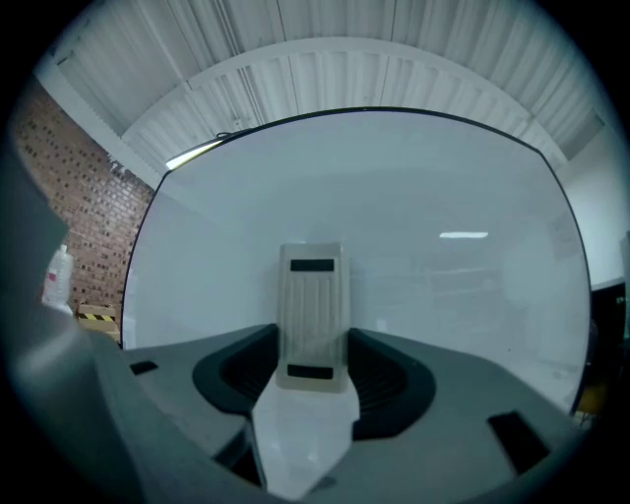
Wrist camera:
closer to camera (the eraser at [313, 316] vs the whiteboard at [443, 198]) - the eraser
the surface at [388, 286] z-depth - 0.124 meters
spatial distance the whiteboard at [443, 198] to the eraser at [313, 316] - 0.189 meters
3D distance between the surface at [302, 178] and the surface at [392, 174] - 0.114 meters
